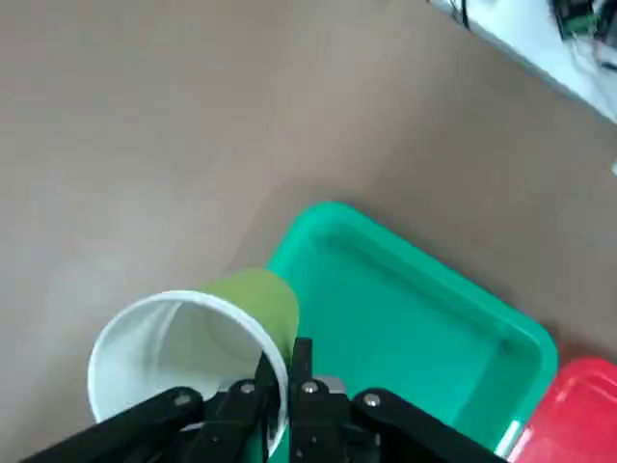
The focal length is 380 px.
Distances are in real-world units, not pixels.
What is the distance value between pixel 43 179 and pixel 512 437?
1.486 feet

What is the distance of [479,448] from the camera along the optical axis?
0.084m

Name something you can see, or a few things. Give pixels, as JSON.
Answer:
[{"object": "green cup", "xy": [252, 303]}]

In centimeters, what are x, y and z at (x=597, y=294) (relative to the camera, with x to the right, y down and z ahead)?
(27.2, 5.5, 35.1)

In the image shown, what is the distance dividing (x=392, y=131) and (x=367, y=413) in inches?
11.08

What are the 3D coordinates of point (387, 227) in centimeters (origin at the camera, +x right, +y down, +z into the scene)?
(6.9, -0.9, 33.8)

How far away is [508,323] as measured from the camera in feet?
1.035

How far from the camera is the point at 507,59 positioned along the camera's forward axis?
1.117 ft

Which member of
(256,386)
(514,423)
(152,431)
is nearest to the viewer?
(152,431)

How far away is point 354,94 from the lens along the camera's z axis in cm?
33.3

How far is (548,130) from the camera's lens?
13.53 inches

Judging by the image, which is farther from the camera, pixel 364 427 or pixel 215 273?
pixel 215 273

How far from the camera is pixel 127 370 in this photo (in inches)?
5.49

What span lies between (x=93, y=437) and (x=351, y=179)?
11.04 inches

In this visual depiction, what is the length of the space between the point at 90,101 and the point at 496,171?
36.6 centimetres

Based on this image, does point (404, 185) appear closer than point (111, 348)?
No

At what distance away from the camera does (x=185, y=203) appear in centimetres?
32.8

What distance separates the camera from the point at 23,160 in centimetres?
32.0
